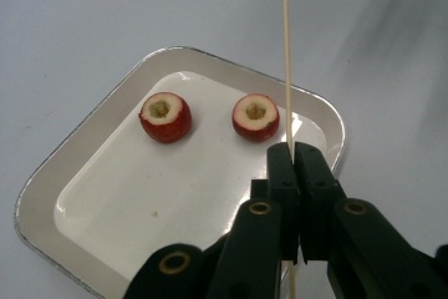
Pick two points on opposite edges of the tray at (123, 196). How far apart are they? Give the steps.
Actual size ≈ 15.2 cm
Opposite edges: (64, 271), (255, 71)
Size in pixels = √((255 - 64)² + (271 - 71)²) = 277 px
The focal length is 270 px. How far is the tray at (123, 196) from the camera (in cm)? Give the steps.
Distance from the camera = focal length · actual size / size in pixels = 270 · 15.2 / 277 = 14.8 cm
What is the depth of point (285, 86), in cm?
17.4
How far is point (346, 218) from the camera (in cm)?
6.5
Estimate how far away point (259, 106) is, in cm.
16.7
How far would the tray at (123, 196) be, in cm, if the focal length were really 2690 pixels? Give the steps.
Distance from the camera = focal length · actual size / size in pixels = 2690 · 15.2 / 277 = 147.6 cm
